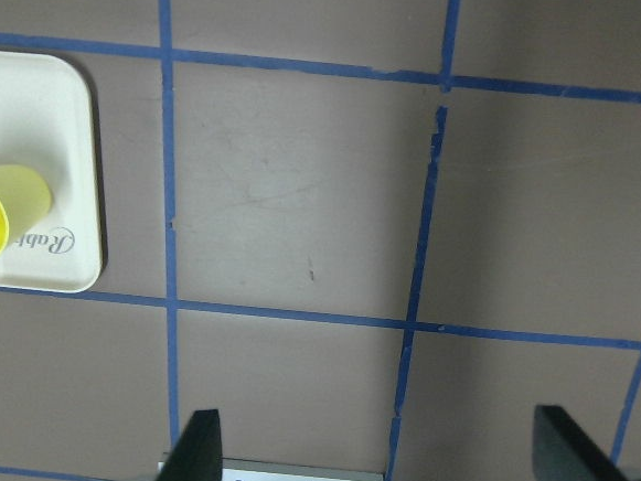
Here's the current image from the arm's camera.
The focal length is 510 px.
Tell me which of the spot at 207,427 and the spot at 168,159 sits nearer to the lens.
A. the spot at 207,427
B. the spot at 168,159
A. the spot at 207,427
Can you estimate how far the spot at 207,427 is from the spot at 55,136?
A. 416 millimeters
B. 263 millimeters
A. 416 millimeters
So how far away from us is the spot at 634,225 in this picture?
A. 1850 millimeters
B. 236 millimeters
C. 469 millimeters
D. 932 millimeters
C. 469 millimeters
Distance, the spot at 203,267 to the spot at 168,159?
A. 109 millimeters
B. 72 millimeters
A. 109 millimeters
